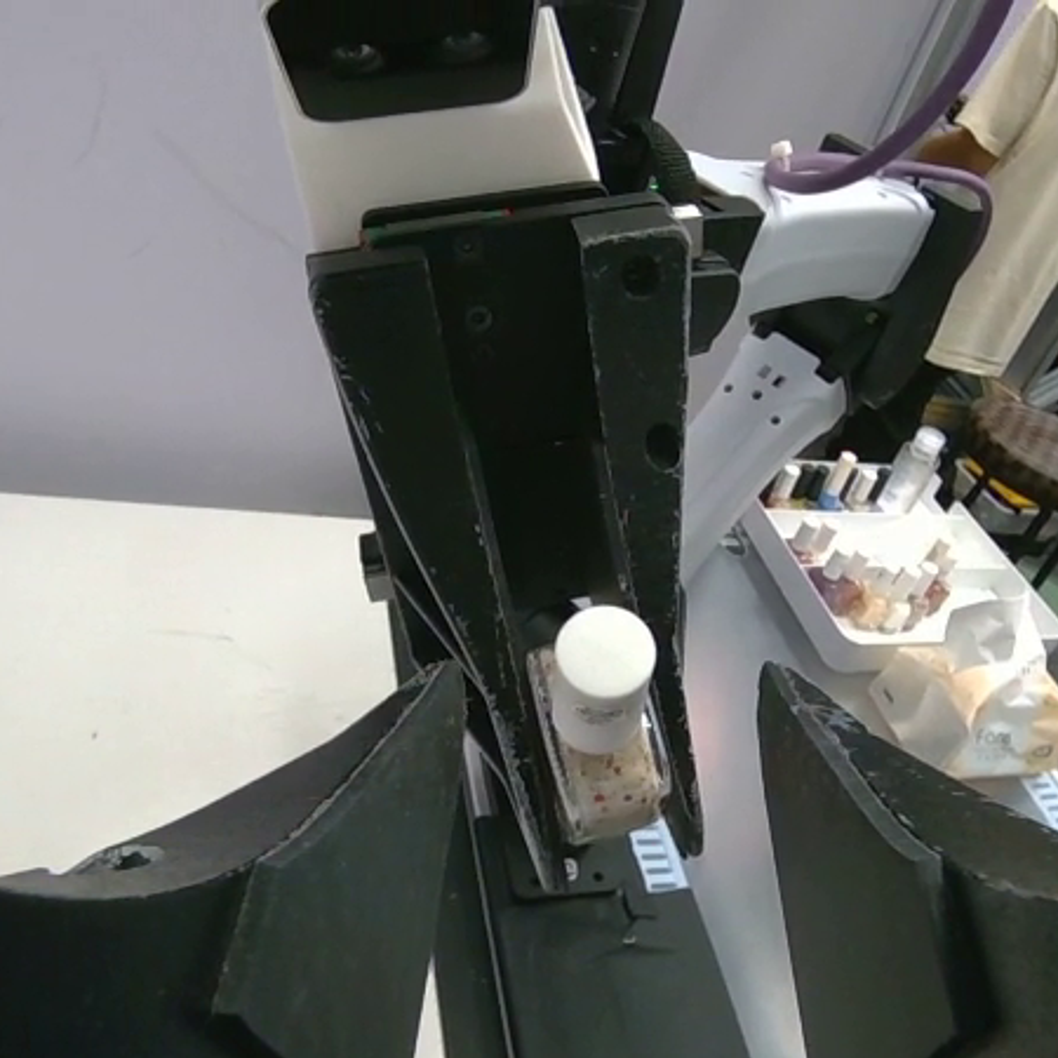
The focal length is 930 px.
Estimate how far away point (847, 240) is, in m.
0.417
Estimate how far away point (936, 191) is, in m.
0.463
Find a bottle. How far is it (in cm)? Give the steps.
Pixel: (913, 469)
Endpoints: (892, 511), (933, 429)
Apparent size = √((933 - 892)² + (511 - 429)²) = 92 px
Real size ≈ 9.0 cm
Depth = focal length · real size / apparent size = 930 · 9.0 / 92 = 91.0 cm
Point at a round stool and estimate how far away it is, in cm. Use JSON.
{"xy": [1033, 452], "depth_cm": 156.5}
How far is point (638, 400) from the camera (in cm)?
18.4
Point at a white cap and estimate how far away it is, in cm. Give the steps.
Pixel: (605, 645)
Endpoints: (557, 675), (648, 685)
Apparent size = √((648 - 557)² + (685 - 675)²) = 92 px
Real size ≈ 1.4 cm
Depth = focal length · real size / apparent size = 930 · 1.4 / 92 = 14.2 cm
